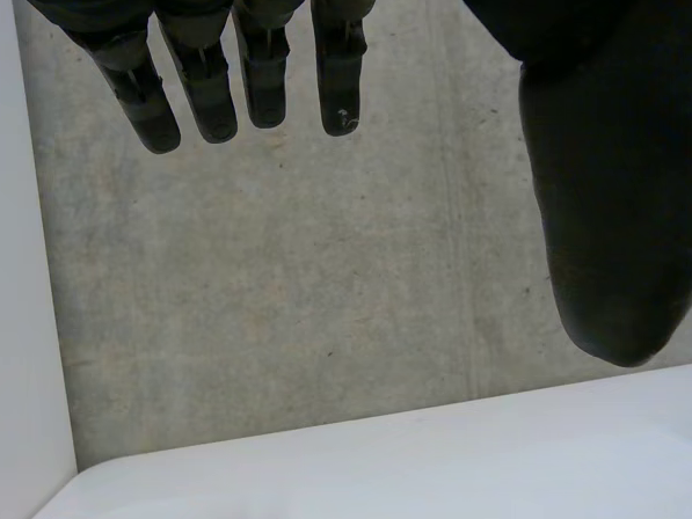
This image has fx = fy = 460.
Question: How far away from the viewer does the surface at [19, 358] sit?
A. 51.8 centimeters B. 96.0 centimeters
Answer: A. 51.8 centimeters

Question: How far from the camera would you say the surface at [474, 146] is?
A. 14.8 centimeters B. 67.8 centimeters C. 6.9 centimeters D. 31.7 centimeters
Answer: B. 67.8 centimeters

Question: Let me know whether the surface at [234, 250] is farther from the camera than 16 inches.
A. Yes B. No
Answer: A. Yes

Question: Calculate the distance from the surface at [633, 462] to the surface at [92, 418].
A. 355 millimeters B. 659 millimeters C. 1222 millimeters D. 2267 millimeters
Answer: B. 659 millimeters

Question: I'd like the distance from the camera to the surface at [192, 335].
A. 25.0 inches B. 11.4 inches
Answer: A. 25.0 inches

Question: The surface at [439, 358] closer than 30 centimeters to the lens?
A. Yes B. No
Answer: B. No

